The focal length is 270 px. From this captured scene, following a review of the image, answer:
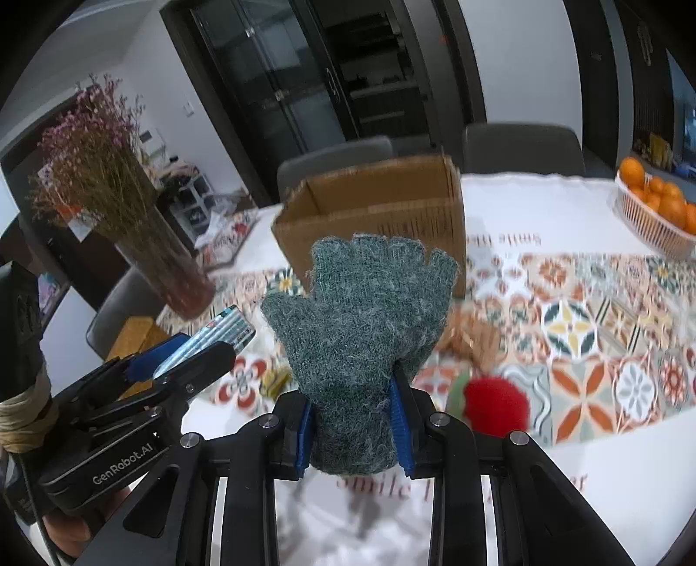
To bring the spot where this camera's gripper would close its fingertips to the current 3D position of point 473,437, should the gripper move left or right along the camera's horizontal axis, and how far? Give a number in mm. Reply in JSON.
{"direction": "right", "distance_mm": 34}

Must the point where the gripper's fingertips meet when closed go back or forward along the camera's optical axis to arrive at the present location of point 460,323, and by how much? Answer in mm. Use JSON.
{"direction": "forward", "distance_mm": 157}

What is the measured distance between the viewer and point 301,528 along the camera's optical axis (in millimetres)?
211

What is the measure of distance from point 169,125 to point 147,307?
151.5 centimetres

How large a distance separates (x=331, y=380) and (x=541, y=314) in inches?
12.73

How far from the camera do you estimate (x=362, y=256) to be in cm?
13.6

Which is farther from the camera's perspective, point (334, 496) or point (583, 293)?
point (583, 293)

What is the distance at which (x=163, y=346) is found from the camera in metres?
0.15

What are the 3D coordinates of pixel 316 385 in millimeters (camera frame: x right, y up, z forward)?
(-13, -31, 95)

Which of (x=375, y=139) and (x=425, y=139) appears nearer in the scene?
(x=375, y=139)

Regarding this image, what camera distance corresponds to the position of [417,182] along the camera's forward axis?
0.37 m

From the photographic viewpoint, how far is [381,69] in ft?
8.06

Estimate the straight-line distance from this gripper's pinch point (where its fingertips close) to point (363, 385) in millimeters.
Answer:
35

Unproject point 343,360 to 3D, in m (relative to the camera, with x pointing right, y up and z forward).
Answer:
(-0.003, -0.022, 0.098)

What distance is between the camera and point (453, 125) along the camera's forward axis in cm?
127.2

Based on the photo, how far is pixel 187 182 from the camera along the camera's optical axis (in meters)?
1.46

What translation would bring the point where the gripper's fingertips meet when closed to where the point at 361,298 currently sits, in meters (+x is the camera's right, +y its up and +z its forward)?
(0.003, 0.037, -0.011)

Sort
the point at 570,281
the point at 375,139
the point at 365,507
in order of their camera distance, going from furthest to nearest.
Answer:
1. the point at 375,139
2. the point at 570,281
3. the point at 365,507

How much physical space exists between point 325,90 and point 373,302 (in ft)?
5.23

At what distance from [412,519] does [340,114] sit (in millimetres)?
1656

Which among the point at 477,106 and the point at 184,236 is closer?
the point at 477,106

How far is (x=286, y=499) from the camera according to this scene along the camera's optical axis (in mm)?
240

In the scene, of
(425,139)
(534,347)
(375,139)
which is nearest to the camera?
(534,347)

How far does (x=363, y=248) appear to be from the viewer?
14.0 centimetres

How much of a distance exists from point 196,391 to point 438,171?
0.39m

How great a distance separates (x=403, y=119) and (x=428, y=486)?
3421mm

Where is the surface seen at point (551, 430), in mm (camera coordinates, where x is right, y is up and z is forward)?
(211, -138, 199)
